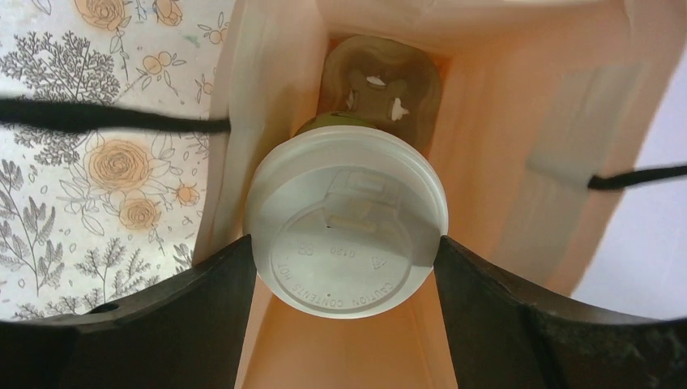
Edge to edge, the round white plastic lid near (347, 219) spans 8 cm.
